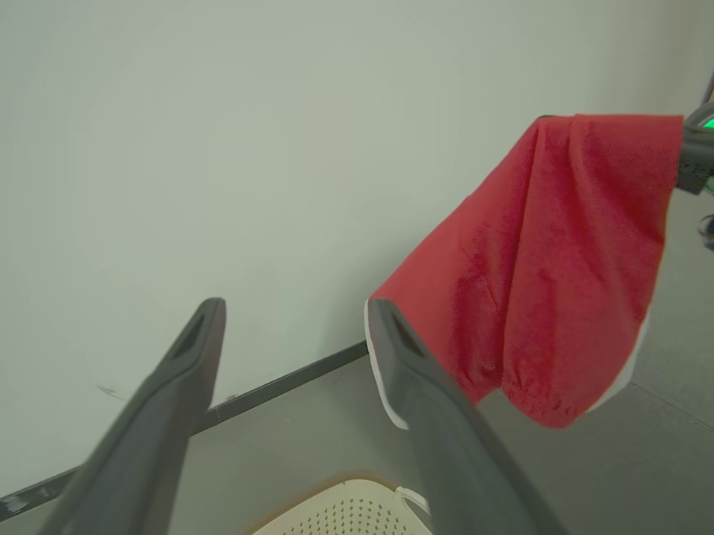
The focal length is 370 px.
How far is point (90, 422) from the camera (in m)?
0.563
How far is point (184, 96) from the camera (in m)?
0.442
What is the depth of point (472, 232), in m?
0.217
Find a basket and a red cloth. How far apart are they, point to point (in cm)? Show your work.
Basket: at (356, 506), depth: about 45.9 cm
Red cloth: at (518, 290), depth: about 20.9 cm
Gap in the image plane: about 30.2 cm
Depth gap = 45.9 - 20.9 = 25.0 cm
Straight-line distance = sqrt(gap in the image plane^2 + depth gap^2) = sqrt(30.2^2 + 25.0^2) = 39.2 cm
